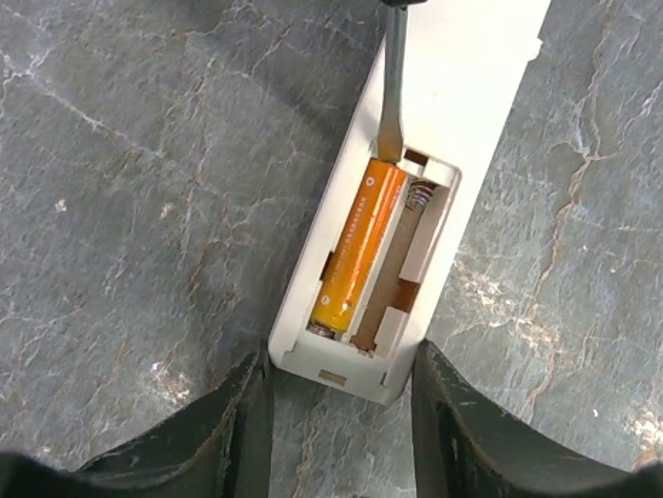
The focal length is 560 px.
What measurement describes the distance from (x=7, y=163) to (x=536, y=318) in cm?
14.9

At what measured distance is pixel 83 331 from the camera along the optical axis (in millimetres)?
146

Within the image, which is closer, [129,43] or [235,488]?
[235,488]

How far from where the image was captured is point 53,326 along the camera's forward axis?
0.146 metres

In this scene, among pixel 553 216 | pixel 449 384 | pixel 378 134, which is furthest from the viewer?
pixel 553 216

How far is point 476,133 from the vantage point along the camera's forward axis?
0.454 feet

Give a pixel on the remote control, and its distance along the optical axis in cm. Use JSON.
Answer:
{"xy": [466, 113], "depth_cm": 13.8}

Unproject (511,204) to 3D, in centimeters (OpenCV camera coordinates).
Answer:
(5.2, -1.3, 16.0)

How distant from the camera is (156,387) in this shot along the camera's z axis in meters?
0.148

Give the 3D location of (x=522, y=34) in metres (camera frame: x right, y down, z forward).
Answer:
(0.047, -0.053, 0.140)

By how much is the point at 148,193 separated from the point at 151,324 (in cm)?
3.4

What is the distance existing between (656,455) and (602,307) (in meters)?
0.051

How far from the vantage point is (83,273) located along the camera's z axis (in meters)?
0.147

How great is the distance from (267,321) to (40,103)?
80 millimetres

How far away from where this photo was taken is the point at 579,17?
0.164 m

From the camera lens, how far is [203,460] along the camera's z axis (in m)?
0.074

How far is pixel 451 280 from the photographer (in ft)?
0.518

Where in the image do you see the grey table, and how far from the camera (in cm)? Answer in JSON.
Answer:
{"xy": [74, 199], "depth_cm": 14.7}

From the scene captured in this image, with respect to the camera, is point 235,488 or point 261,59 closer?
point 235,488
